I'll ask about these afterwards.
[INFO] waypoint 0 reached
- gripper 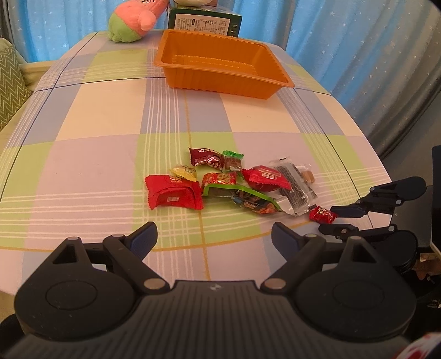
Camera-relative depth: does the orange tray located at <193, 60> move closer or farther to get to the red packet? closer
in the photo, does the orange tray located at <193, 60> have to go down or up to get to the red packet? down
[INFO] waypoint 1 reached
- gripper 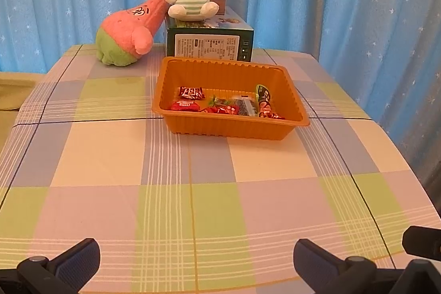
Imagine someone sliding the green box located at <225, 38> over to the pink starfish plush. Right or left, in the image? left
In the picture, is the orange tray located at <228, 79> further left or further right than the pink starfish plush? right
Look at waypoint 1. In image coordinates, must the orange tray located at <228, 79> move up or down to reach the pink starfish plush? up
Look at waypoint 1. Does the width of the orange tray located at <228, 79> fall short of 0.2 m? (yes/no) No
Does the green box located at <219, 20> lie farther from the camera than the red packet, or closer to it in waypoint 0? farther
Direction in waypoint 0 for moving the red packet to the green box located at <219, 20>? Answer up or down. up
